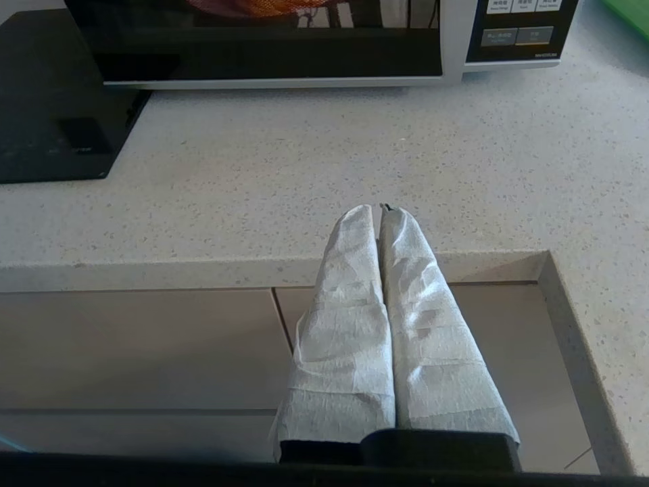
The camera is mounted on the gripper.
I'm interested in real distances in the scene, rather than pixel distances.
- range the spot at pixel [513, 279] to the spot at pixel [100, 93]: 0.49 metres.
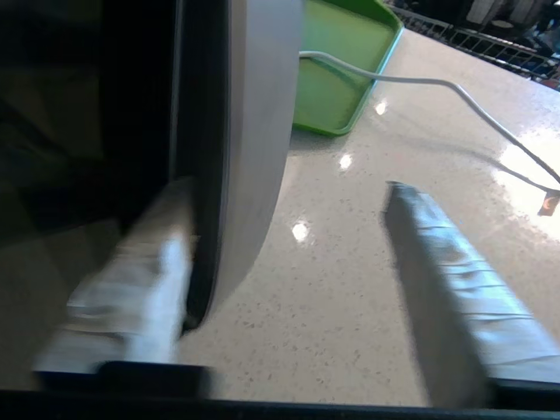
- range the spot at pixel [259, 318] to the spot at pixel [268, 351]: 0.03 metres.
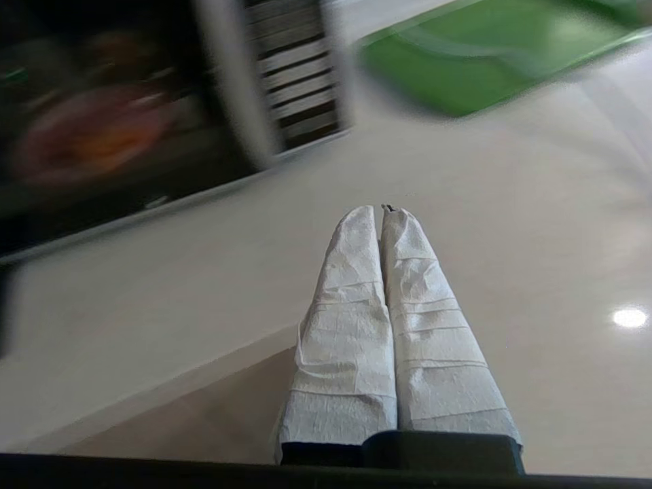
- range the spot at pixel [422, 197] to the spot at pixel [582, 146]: 0.22 metres.
